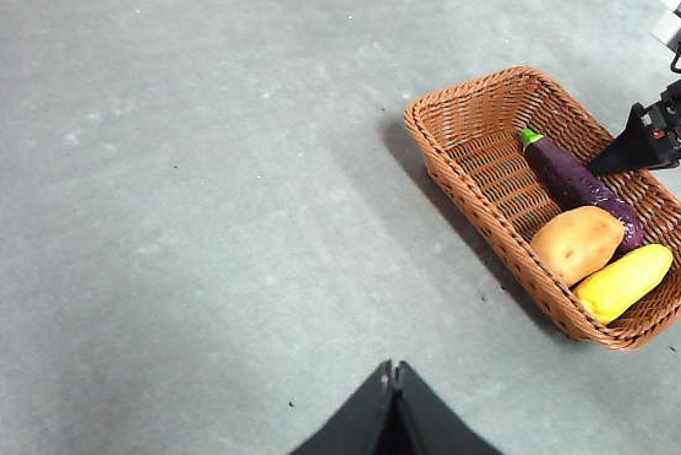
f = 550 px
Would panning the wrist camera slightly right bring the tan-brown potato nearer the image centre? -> Yes
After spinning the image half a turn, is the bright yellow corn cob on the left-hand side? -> Yes
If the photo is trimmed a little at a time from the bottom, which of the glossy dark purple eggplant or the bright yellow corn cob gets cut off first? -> The bright yellow corn cob
